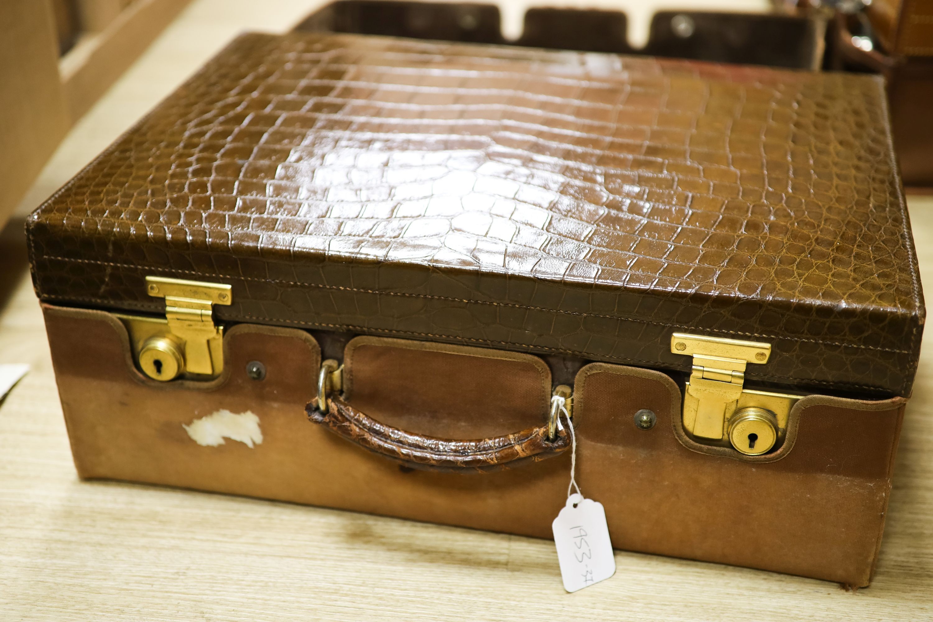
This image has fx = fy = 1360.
I'd like the distance from the camera to the crocodile skin case. A rough figure will do. about 64 cm
Range to the paper price tag near 583,544? A rough figure will do. about 68 cm
Which one is closer up, the spot at 629,71 or the brass lock near 730,394? the brass lock near 730,394
In this picture, how far from the camera is the spot at 395,317? A rough figure will do. about 66 cm
Tell me the distance from the viewpoint to the leather handle. A rough figure will do. about 66 cm
